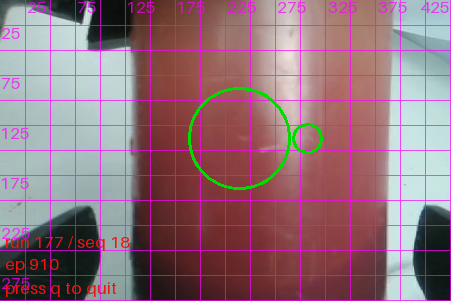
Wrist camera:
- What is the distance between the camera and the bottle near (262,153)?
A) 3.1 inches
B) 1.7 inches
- A)
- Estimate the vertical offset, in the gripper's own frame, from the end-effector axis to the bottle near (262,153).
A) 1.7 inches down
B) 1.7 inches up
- B)
